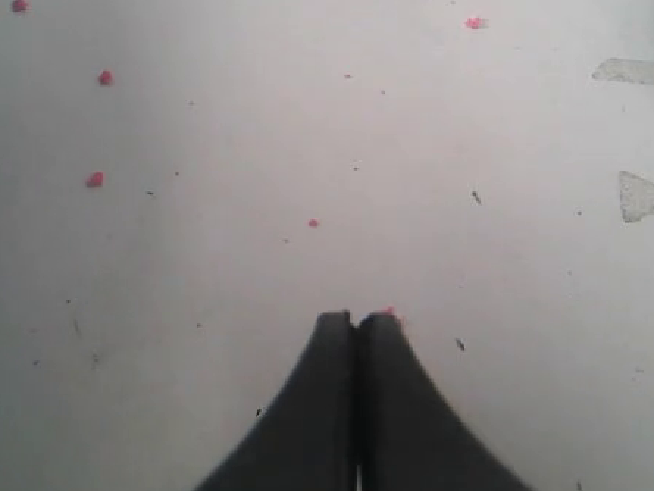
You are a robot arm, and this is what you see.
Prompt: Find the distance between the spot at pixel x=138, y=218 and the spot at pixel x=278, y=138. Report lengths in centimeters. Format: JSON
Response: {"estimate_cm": 7.4}

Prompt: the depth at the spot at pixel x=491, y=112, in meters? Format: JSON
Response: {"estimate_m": 0.348}

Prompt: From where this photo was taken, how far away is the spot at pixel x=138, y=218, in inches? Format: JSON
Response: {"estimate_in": 11.9}

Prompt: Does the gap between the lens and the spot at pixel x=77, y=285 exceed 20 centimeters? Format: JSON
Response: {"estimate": true}

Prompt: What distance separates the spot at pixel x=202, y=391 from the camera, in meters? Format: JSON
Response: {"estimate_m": 0.254}

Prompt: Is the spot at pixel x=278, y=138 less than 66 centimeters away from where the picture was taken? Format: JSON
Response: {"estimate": true}

